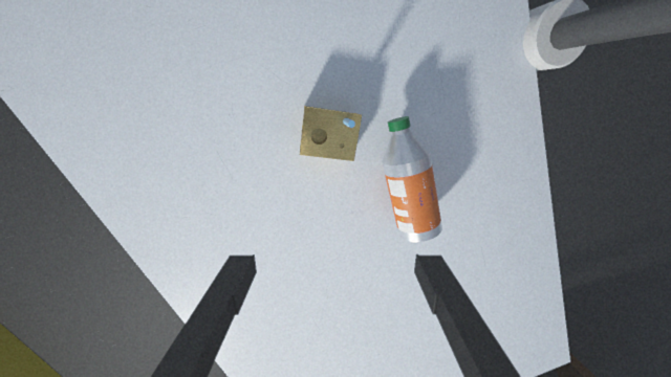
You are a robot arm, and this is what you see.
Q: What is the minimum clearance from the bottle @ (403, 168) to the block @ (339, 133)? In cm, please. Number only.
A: 3.8
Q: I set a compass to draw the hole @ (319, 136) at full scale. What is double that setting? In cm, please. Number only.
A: 2.2
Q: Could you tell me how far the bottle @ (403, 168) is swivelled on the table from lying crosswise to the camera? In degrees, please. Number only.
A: 74
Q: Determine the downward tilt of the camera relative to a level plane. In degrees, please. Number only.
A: 70
